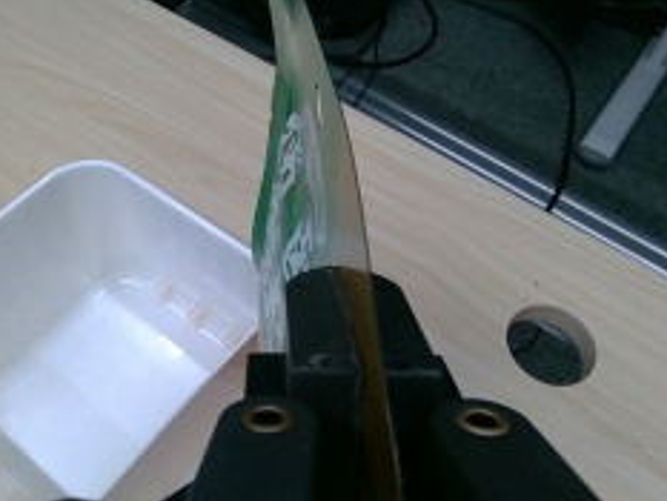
**Question:** Okay, the spot at pixel column 64, row 307 versus the spot at pixel column 241, row 419: which one's closer to the camera? Tell me briefly.
**Answer:** The spot at pixel column 241, row 419, it seems.

**Question:** Which one's nearer, the spot at pixel column 61, row 356 or the spot at pixel column 239, row 422? Tell me briefly.
**Answer:** The spot at pixel column 239, row 422, I think.

**Question:** How far away does the spot at pixel column 445, row 1 sit from the point where this was shot, in centimeters? Tell me briefly.
**Answer:** Roughly 169.5 cm from the viewpoint.

